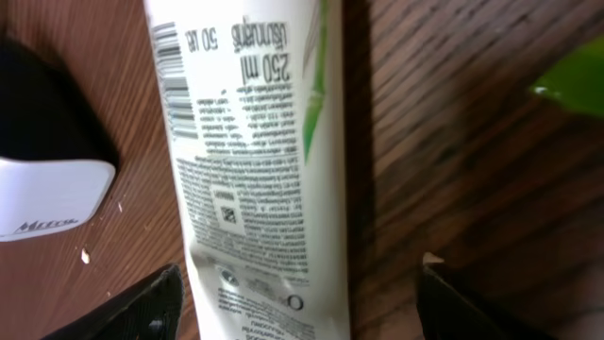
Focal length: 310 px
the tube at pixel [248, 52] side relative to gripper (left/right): left
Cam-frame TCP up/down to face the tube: up
